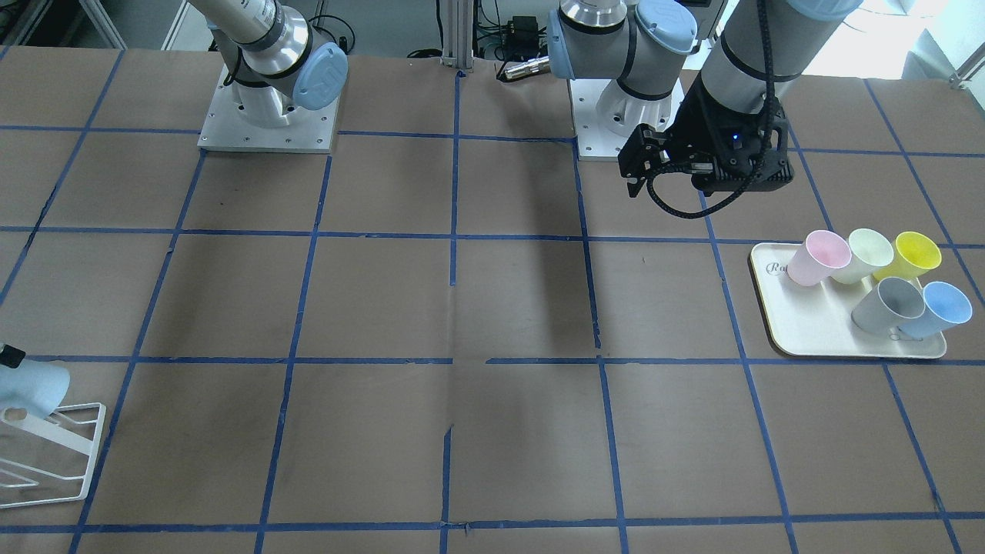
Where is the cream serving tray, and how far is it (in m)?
(814, 321), 0.916 m
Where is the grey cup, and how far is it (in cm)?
(894, 302), 88.7 cm
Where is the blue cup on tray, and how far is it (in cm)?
(946, 307), 88.1 cm
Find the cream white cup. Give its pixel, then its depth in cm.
(870, 250), 93.2 cm
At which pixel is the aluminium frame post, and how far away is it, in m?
(458, 15), 1.091 m
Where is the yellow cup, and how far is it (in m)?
(914, 255), 0.933 m
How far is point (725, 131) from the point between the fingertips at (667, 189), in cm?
16.4
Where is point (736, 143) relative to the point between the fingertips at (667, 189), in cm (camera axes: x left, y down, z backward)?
-0.8, -1.3, 16.5
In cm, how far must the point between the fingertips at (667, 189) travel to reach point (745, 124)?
17.3
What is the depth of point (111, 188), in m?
0.990
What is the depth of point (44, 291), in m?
0.881
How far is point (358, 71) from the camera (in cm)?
117.2
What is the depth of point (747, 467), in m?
0.793
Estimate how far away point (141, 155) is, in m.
1.033
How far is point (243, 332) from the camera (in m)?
0.863
